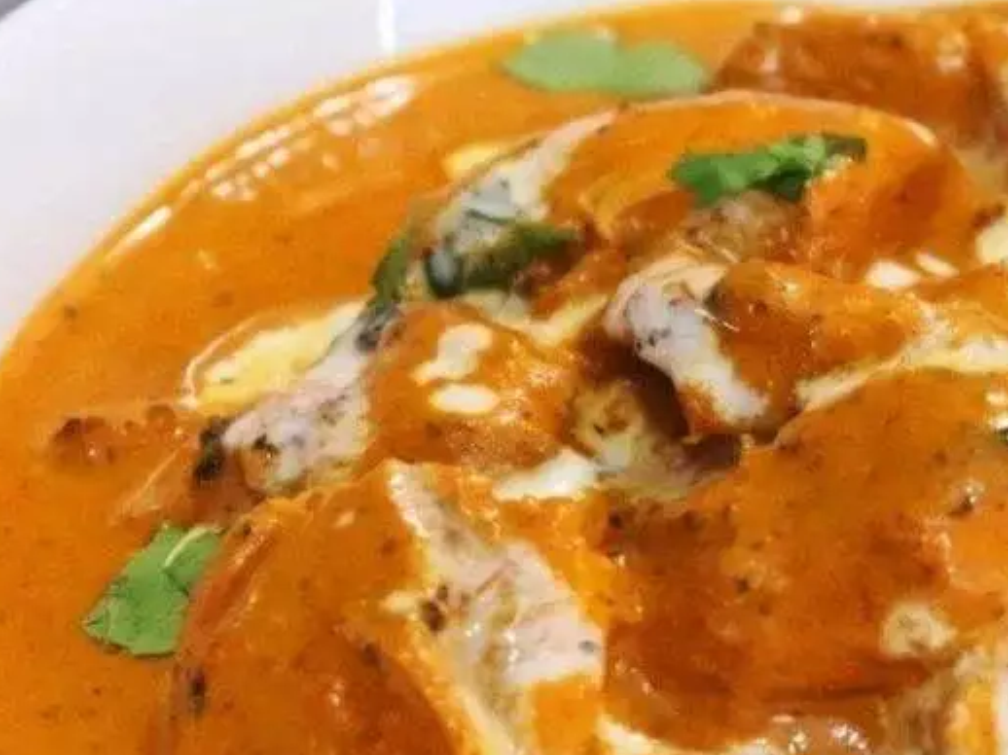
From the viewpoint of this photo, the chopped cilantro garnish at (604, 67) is 42.9 centimetres away.
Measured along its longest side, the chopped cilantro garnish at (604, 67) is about 2.1 centimetres.
